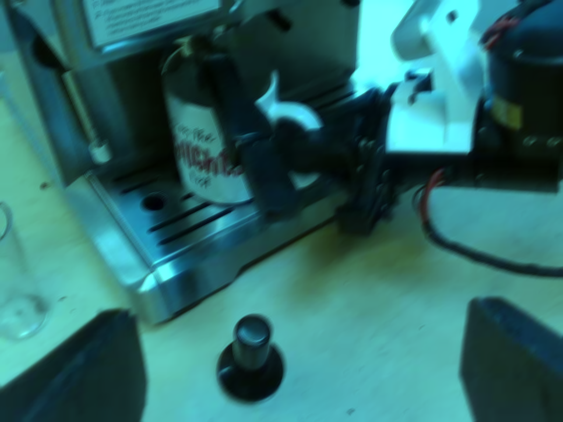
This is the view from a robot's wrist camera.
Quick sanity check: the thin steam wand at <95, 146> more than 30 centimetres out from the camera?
yes
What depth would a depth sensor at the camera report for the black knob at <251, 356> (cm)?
35.8 centimetres
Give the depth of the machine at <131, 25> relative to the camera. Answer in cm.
25.4 centimetres
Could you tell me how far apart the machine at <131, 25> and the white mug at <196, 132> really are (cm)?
11.7 centimetres
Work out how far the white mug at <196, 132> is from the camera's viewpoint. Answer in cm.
36.7 centimetres
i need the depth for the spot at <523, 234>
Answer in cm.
51.0 centimetres
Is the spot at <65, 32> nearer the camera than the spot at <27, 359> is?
yes
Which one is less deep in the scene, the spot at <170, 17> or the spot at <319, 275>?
the spot at <170, 17>
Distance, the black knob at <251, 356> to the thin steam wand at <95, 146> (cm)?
19.8 centimetres
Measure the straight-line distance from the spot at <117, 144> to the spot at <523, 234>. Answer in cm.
37.5 centimetres
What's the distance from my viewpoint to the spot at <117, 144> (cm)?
42.7 centimetres
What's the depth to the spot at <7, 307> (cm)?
37.2 centimetres
